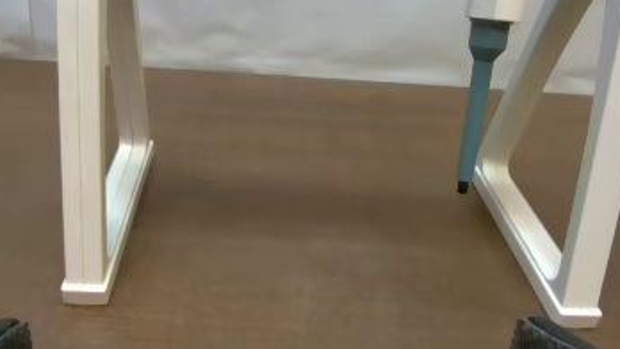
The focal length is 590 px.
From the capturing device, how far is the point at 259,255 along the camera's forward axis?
378 mm

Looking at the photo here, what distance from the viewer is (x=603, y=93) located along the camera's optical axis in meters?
0.31

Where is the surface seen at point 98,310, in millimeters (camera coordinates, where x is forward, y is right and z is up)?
(323, -118, -76)

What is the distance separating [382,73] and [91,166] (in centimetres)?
38.8

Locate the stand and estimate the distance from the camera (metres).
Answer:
(88, 89), 0.287 metres

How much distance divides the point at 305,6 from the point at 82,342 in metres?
0.40

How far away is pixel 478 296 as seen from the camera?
37.1 cm

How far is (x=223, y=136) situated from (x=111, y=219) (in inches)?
6.28

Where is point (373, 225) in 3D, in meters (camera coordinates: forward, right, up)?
(0.420, 0.044, -0.036)

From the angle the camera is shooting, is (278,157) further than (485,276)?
Yes

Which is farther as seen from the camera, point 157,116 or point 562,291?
point 157,116

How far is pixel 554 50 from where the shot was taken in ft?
1.24

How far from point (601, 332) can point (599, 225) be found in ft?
0.23

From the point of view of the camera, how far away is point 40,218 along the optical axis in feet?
1.25

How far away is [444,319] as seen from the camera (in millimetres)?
351

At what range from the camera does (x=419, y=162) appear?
1.637 feet

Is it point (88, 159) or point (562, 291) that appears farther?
point (562, 291)

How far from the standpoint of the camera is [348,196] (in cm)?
44.6
